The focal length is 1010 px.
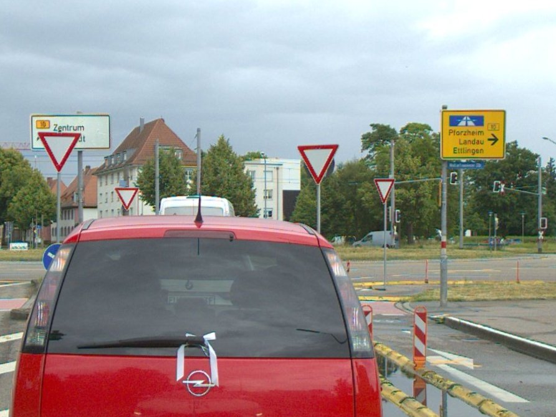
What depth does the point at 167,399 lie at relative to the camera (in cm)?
383

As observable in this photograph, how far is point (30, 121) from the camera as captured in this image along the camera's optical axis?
22259mm

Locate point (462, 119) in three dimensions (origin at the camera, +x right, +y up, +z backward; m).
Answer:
(4.28, 1.97, -23.81)

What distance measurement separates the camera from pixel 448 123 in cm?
2381

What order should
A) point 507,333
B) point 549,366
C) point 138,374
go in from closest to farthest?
1. point 138,374
2. point 549,366
3. point 507,333

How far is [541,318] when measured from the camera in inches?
737

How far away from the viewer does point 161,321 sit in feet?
12.6

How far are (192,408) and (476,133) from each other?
20707 mm

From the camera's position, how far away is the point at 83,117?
22946 mm

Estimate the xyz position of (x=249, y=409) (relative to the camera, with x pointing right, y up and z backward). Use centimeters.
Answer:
(-11, -74, -386)

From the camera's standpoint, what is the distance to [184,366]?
12.6ft

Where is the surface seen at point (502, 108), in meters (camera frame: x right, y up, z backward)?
(5.22, 2.22, -23.97)

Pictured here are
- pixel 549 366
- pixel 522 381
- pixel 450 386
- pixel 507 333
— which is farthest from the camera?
pixel 507 333

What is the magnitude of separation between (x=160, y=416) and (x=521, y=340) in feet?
41.0

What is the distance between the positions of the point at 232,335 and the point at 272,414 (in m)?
0.33

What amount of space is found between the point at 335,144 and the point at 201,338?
1556cm

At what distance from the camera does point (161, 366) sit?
3.87 m

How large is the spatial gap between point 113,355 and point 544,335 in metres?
12.9

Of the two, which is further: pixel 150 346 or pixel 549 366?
pixel 549 366

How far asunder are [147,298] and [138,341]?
239 millimetres

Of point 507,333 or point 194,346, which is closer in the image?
point 194,346

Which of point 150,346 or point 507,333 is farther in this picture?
point 507,333

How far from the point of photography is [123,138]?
75.4 feet
